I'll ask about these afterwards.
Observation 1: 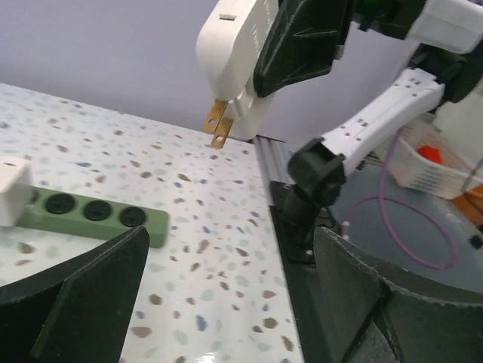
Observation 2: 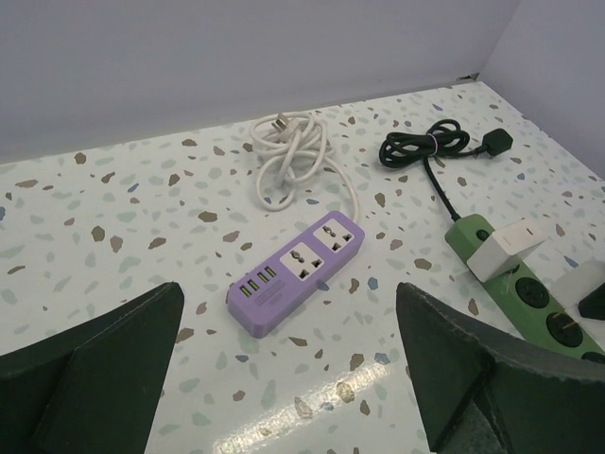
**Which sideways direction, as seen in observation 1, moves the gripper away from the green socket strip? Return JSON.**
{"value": "right"}

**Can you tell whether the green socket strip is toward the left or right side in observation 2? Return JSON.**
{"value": "right"}

